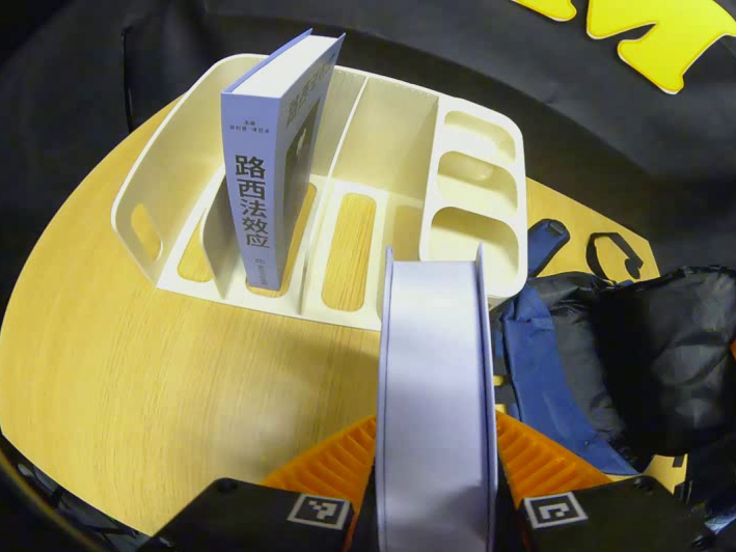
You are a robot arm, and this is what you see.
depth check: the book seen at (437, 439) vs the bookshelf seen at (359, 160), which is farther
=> bookshelf
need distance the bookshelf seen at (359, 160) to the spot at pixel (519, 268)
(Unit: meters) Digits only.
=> 0.246
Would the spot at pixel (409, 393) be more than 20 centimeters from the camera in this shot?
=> no
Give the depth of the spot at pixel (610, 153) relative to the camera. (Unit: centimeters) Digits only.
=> 42.3
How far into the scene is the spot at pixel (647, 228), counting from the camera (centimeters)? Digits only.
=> 54.5
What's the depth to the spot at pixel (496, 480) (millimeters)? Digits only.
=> 78
